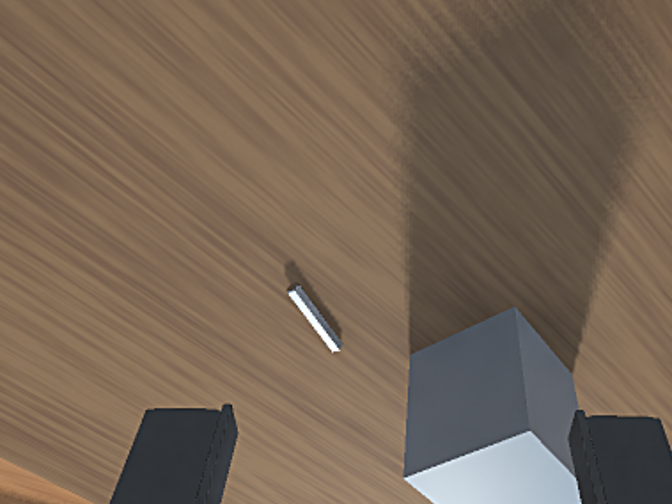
What's the distance to the block seen at (x=492, y=426) from the camera position? Reply in plain English.
197 mm.
Guess how far the point at (x=461, y=425) is from the lens. Reply in plain English.
It's roughly 206 mm from the lens.
camera to the point at (x=523, y=339) distance pls
Reply in plain English.
217 mm from the camera.
If I'm looking through this camera, how far away is the point at (x=245, y=233)? Reply in plain English.
220 mm or so.
Give the depth of the point at (x=417, y=267) relative to the camera. Reply in plain English.
Depth: 220 mm.
Which of these is closer to the viewer: the point at (x=305, y=220) or the point at (x=373, y=410)? Reply in plain English.
The point at (x=305, y=220) sits closer.
